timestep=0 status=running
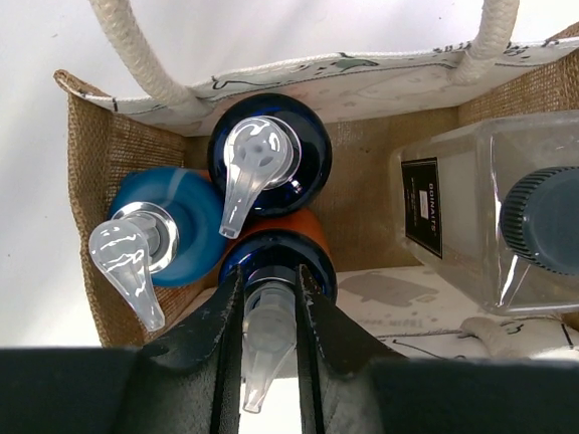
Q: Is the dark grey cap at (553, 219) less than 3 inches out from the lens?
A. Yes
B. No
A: B
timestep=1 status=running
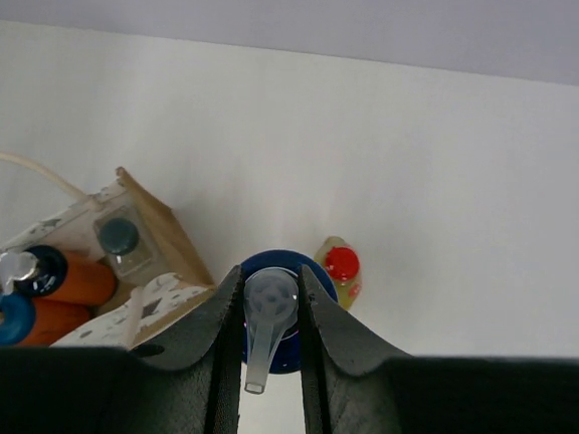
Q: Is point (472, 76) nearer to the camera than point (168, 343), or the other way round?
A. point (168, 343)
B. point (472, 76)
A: A
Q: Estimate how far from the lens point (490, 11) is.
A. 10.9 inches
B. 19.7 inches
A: B
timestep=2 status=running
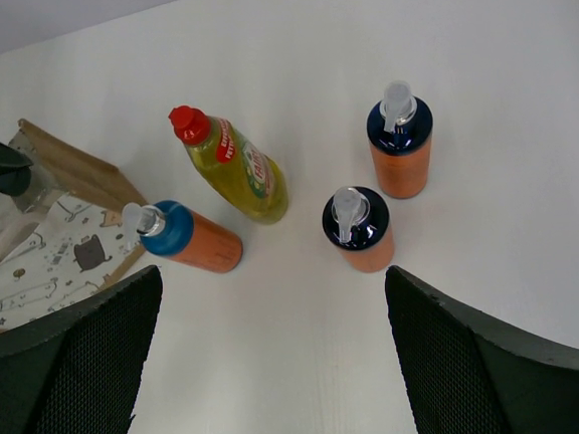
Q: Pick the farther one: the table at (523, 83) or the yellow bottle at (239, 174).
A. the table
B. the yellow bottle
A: A
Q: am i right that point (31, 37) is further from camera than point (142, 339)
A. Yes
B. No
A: A
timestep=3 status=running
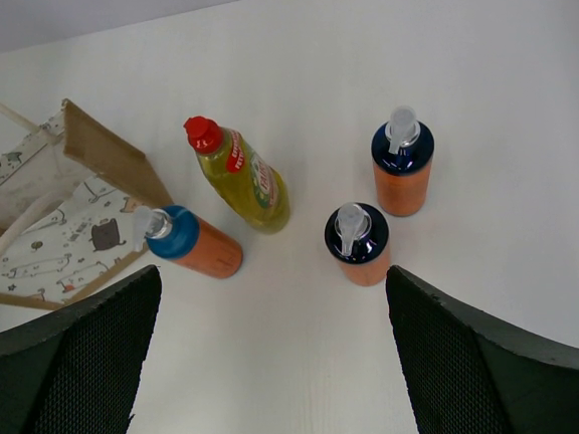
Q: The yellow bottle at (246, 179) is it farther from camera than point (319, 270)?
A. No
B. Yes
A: A
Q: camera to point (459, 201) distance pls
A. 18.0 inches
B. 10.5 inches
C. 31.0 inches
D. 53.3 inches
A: A
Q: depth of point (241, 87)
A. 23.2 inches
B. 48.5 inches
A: A
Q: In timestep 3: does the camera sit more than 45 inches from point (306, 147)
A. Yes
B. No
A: B
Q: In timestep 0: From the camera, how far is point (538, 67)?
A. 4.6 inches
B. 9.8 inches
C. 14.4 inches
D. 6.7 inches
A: D
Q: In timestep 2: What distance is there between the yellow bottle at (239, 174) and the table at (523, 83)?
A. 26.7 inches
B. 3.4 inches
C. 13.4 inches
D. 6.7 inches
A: C
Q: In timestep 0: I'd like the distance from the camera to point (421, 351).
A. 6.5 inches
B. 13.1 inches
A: A
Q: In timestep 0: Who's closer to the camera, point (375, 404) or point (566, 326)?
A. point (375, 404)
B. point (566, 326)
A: A
